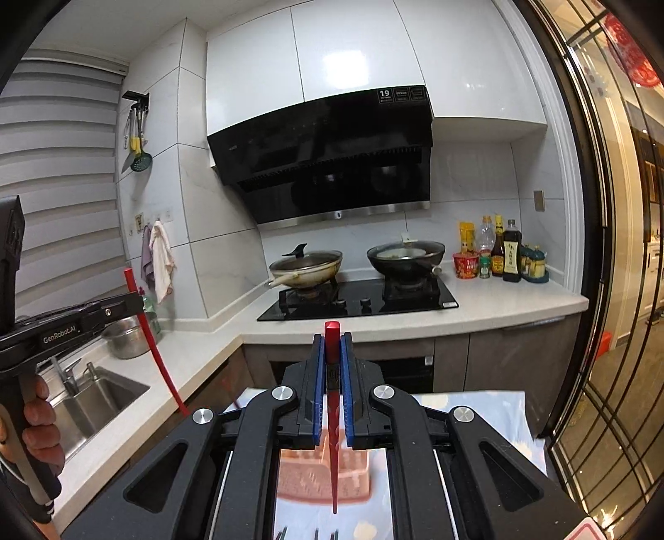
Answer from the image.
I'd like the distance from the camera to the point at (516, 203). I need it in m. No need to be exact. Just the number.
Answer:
1.07
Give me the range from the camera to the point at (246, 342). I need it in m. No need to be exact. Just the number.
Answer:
0.88
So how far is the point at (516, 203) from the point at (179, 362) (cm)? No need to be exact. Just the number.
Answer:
166
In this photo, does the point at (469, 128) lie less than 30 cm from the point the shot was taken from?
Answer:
no
